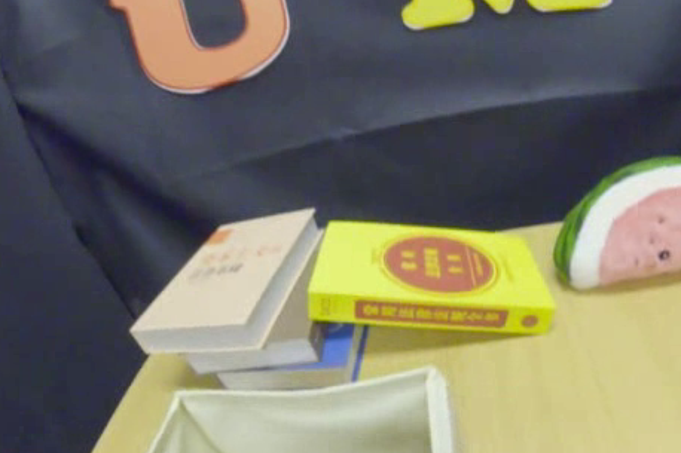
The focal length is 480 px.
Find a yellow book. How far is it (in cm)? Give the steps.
Pixel: (433, 276)
Opposite edges: (314, 269), (547, 286)
Size in the image = sqrt((547 - 314)^2 + (286 - 269)^2) = 234 px
Actual size ≈ 25.7 cm
Depth = focal length * actual size / size in the image = 480 * 25.7 / 234 = 52.7 cm
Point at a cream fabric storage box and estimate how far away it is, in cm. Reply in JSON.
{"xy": [451, 443], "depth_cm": 23.3}
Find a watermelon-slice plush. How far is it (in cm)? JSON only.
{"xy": [666, 223], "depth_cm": 48.6}
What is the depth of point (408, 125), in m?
0.745
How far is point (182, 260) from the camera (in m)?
0.910
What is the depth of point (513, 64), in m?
0.674
